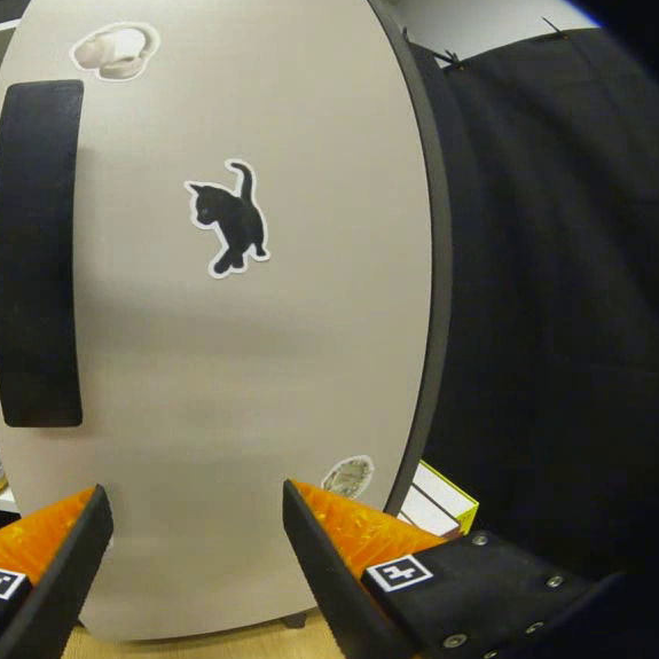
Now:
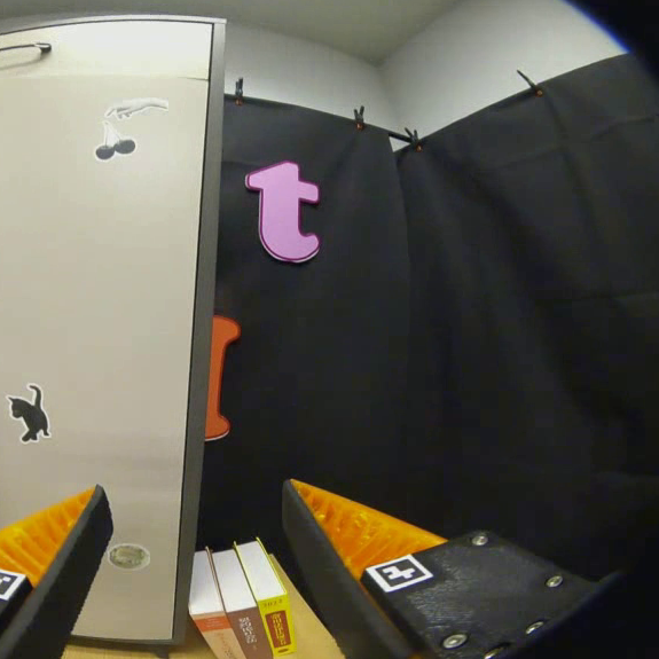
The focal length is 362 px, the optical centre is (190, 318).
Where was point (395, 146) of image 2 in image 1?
[441, 64]
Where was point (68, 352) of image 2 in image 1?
[288, 119]
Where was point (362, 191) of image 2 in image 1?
hidden
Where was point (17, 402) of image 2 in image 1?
[208, 193]
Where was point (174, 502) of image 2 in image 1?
[419, 373]
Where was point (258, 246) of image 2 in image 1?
hidden
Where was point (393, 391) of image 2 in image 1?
[477, 298]
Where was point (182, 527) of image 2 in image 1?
[419, 417]
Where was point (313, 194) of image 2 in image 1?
hidden
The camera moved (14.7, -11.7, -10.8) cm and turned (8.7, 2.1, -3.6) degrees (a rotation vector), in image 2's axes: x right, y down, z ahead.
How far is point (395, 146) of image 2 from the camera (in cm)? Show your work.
In image 1: (441, 64)
Lens distortion: too large to triangulate
Depth ≈ 93.3 cm
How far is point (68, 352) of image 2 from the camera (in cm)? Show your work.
In image 1: (288, 119)
Lens distortion: too large to triangulate
Depth ≈ 27.8 cm
